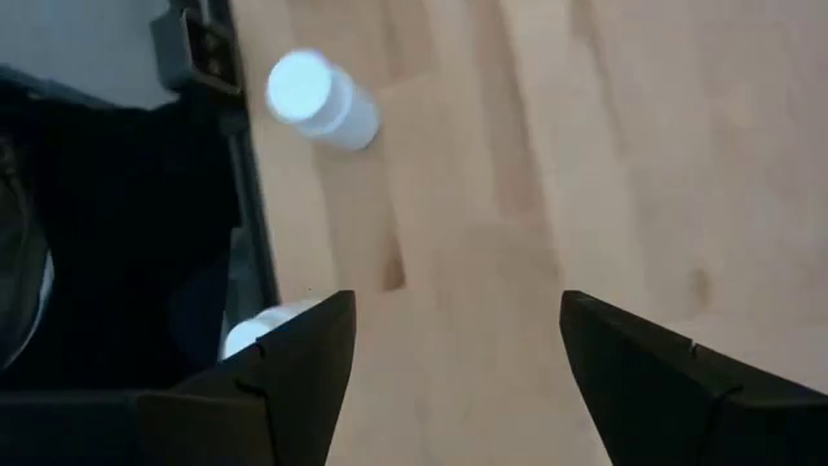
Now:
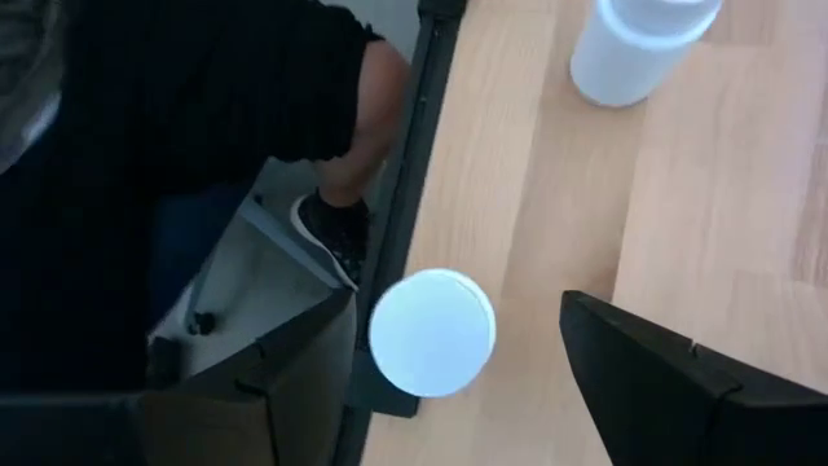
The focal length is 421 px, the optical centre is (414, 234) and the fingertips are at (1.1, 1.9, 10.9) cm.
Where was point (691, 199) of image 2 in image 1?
[426, 188]
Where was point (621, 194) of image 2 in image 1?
[385, 203]
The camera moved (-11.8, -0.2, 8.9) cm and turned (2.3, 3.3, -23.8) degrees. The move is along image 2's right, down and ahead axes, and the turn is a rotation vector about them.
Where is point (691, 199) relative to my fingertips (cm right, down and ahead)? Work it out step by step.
In image 1: (426, 188)
Lens distortion: small
With the camera's turn undone = (426, 188) rotated by (-2.3, -3.3, 23.8) degrees = (416, 208)
Shift in x = 416 - 691 = -275 px
Pixels from centre = 416 - 414 = 2 px
Depth = (focal length · move right - pixels from centre · move ahead) / shift = (421 · (-11.8) - 2 · 8.9) / (-275) = (-4967.8 - 17.8) / (-275) = -4985.6 / (-275) = 18.1 cm
Right of the camera ≈ 12.1 cm
Down from the camera ≈ -1.5 cm
Offset = (right, down, depth) - fingertips = (12.1, -1.5, 18.1) - (1.1, 1.9, 10.9) = (11.0, -3.4, 7.2) cm
Would closing now pinch that exact spot? no
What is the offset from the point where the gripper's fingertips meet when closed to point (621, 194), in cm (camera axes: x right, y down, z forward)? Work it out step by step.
In image 1: (385, 203)
Lens distortion: small
With the camera's turn undone = (385, 203) rotated by (-2.3, -3.3, 23.8) degrees = (373, 205)
Shift in x = 373 - 621 = -248 px
Pixels from centre = 373 - 414 = -41 px
Depth = (focal length · move right - pixels from centre · move ahead) / shift = (421 · (-11.8) - (-41) · 8.9) / (-248) = (-4967.8 - (-364.9)) / (-248) = -4602.9 / (-248) = 18.6 cm
Right of the camera = (x - centre x) · depth / focal length = (621 - 414) · 18.6 / 421 = 9.1 cm
Down from the camera = (y - centre y) · depth / focal length = (194 - 234) · 18.6 / 421 = -1.8 cm
Offset = (right, down, depth) - fingertips = (9.1, -1.8, 18.6) - (1.1, 1.9, 10.9) = (8.0, -3.7, 7.7) cm
Would closing now pinch that exact spot? no
